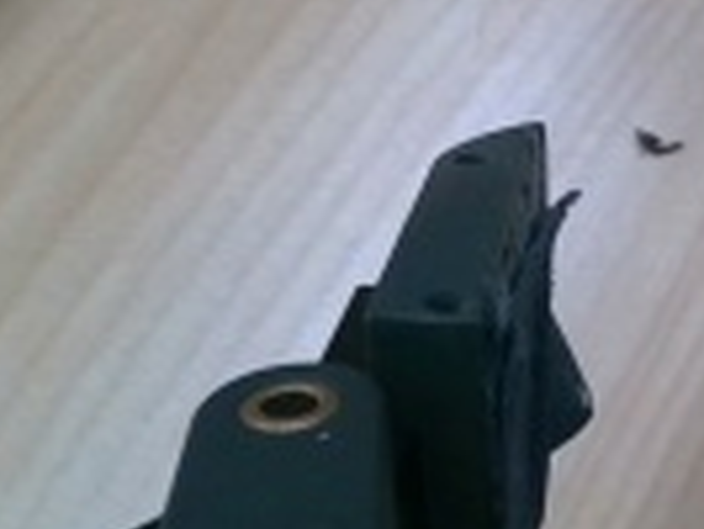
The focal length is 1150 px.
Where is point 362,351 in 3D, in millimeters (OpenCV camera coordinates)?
(1, 6, 82)

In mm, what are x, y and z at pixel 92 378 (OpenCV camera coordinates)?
(-38, 17, 190)

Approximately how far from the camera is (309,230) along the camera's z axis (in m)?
0.197

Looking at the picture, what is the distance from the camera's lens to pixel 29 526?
180mm

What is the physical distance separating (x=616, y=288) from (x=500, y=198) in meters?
0.101

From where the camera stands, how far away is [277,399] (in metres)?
0.079

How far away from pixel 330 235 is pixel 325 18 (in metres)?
0.045

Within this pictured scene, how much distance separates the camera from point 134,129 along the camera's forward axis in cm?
20.9

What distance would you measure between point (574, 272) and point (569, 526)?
4.2cm

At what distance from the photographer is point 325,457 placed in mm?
71

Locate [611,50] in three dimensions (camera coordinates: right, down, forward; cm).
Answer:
(4.8, -4.0, 20.8)

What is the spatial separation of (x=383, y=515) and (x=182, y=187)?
14.2cm

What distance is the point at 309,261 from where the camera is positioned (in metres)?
0.195

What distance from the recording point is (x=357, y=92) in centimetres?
20.9

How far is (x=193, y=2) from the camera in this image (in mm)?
220

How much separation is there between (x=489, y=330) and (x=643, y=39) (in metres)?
0.147

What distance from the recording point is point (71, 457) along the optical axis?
184 millimetres
